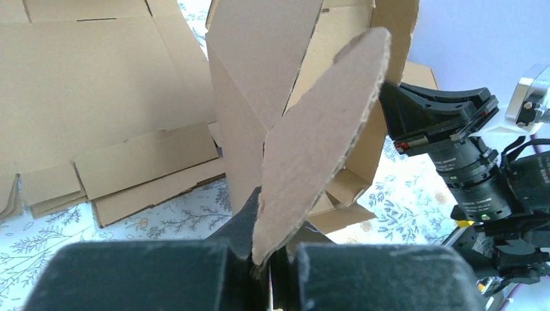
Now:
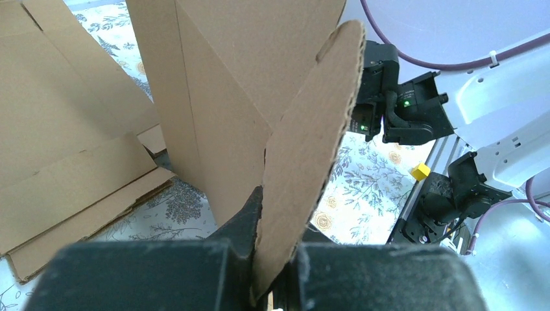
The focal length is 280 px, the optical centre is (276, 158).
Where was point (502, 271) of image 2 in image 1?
out of view
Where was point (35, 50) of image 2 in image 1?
[143, 32]
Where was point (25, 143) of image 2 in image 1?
[121, 112]
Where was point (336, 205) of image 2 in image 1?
[370, 229]
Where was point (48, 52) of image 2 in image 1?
[152, 36]
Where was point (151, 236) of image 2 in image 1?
[200, 215]
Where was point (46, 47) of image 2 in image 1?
[151, 31]
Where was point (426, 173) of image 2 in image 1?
[469, 223]
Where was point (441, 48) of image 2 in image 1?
hidden
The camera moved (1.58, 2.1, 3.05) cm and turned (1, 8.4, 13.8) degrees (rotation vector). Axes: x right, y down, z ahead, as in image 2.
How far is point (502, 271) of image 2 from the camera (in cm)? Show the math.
Match in image 1: out of view, so can't triangulate
Depth ≈ 53.7 cm
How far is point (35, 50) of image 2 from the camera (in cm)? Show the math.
Match in image 1: (143, 32)
Lens distortion: small
With the camera's turn undone = (143, 32) rotated by (-1, -8.4, -13.8) degrees = (61, 70)
Shift in x = 61 - 35 = 26 px
Pixels from centre = 61 - 276 = -215 px
Depth = (focal length × move right - pixels from centre × move ahead) / shift = (280 × 1.58 - (-215) × 3.05) / 26 = (442.4 - (-655.75)) / 26 = 1098.15 / 26 = 42.2 cm
